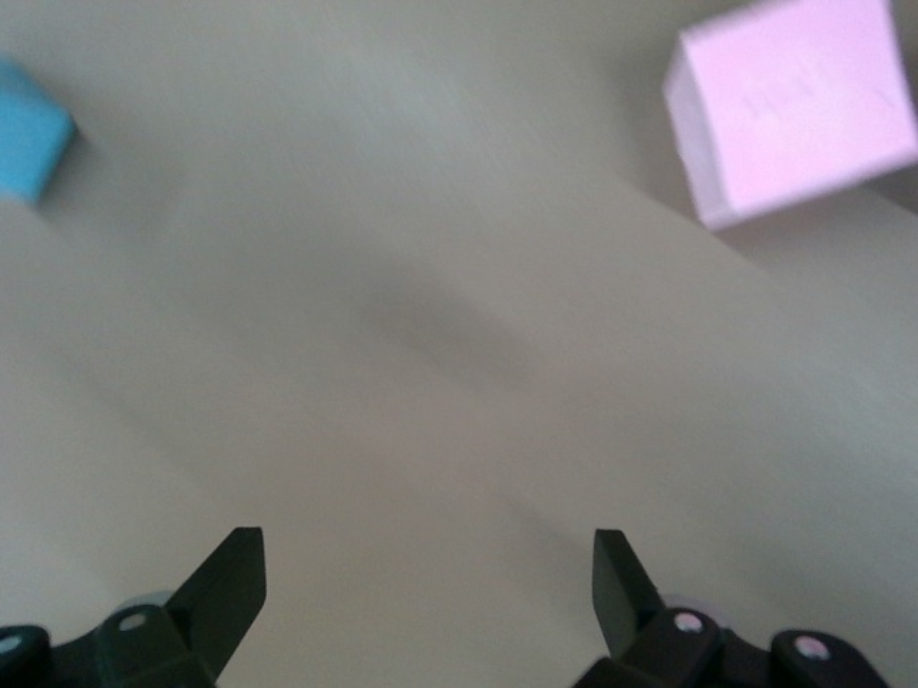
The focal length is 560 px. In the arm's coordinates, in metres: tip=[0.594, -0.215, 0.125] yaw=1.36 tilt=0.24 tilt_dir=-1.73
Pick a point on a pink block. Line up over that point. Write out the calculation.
Pink block: at (789, 101)
Going straight down, the gripper lands at: (503, 444)
Gap right in the picture ≈ 0.112 m
Gap up in the picture ≈ 0.142 m
Picture right, in the arm's axes = (cos(yaw), sin(yaw)) = (cos(1.36), sin(1.36)) = (0.209, 0.978)
Picture up, in the arm's axes = (-sin(yaw), cos(yaw)) = (-0.978, 0.209)
Move = gap right × picture right + gap up × picture up = 0.112 × (0.209, 0.978) + 0.142 × (-0.978, 0.209) = (-0.115, 0.139) m
New position = tip + move = (0.594, -0.215) + (-0.115, 0.139) = (0.479, -0.076) m
Distance to move = √((-0.115)² + 0.139²) = 0.180 m
Lined up to begin with (within 0.02 m)? 0.180 ≥ 0.02, so no
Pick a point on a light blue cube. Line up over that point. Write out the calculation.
Light blue cube: at (36, 128)
Going straight down, the gripper lands at: (503, 444)
Gap right in the picture ≈ -0.263 m
Gap up in the picture ≈ 0.179 m
Picture right, in the arm's axes = (cos(yaw), sin(yaw)) = (cos(1.36), sin(1.36)) = (0.209, 0.978)
Picture up, in the arm's axes = (-sin(yaw), cos(yaw)) = (-0.978, 0.209)
Move = gap right × picture right + gap up × picture up = -0.263 × (0.209, 0.978) + 0.179 × (-0.978, 0.209) = (-0.230, -0.220) m
New position = tip + move = (0.594, -0.215) + (-0.230, -0.220) = (0.364, -0.435) m
Distance to move = √((-0.230)² + (-0.220)²) = 0.318 m
Lined up to begin with (within 0.02 m)? 0.318 ≥ 0.02, so no
